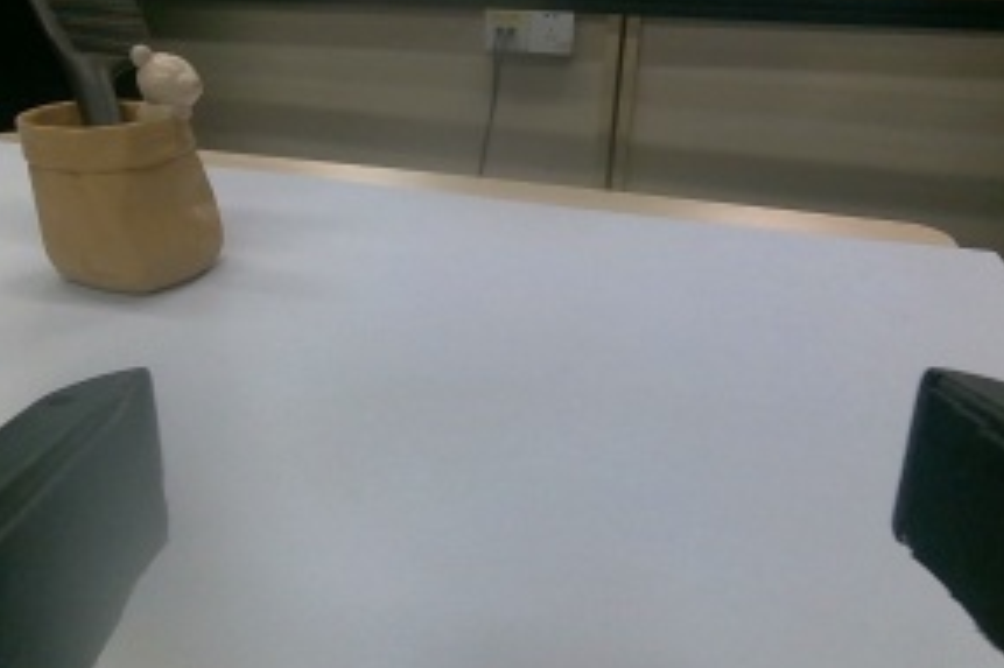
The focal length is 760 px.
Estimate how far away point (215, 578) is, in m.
0.21
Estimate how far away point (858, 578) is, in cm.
20.8
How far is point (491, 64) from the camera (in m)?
1.51
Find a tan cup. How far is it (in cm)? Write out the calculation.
Position in the image: (127, 197)
Edges: (39, 211), (203, 175)
Span in pixels = √((203 - 39)² + (211 - 175)²) = 168 px
Physical span ≈ 7.5 cm
Distance = focal length × physical span / span in pixels = 760 × 7.5 / 168 = 33.9 cm
